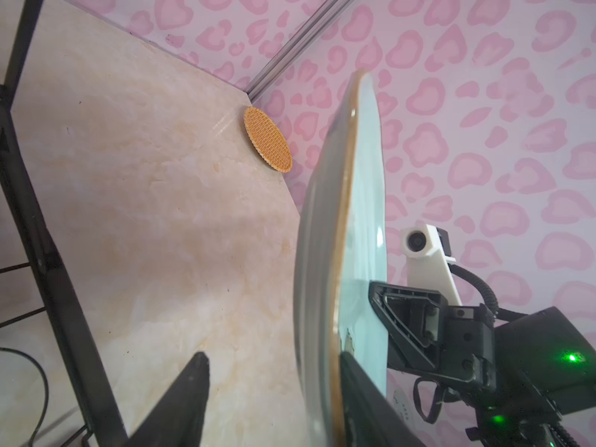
Point 376,278 is at a depth of 232 mm.
Point 382,291 is at a depth of 224 mm.
Point 478,403 is at a depth of 258 mm.
Point 453,26 is at a depth of 538 mm.
Point 67,29 is at a depth of 308 mm.
